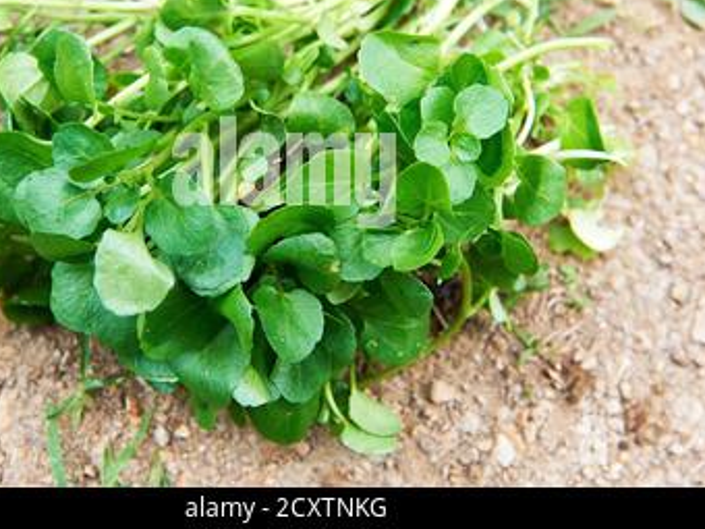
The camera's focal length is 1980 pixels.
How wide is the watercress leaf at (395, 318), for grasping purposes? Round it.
~3 cm

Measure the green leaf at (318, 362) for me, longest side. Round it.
~3 cm

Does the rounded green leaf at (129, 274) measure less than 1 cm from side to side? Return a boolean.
false

